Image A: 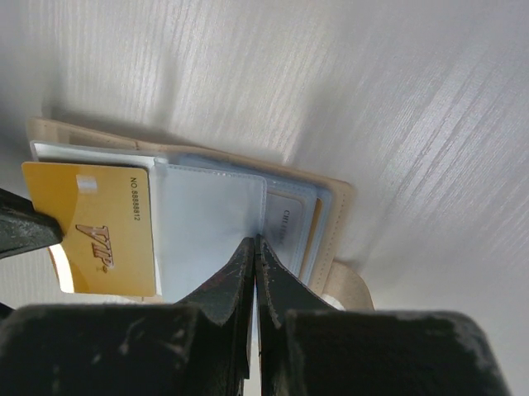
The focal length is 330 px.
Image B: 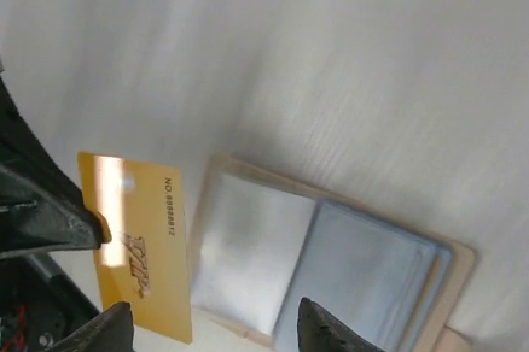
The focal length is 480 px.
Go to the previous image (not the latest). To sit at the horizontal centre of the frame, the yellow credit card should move right.
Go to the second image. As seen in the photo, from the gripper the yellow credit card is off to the left.
